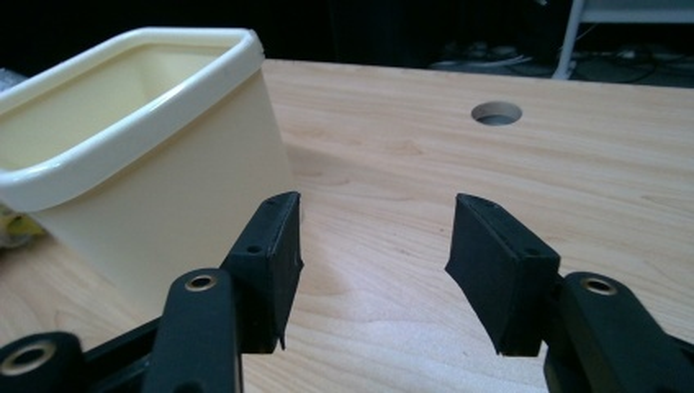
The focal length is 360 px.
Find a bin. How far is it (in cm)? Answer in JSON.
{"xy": [143, 154], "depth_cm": 16.9}
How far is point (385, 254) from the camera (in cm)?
26.4
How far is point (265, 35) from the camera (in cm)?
141.4
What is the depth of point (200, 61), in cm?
26.9
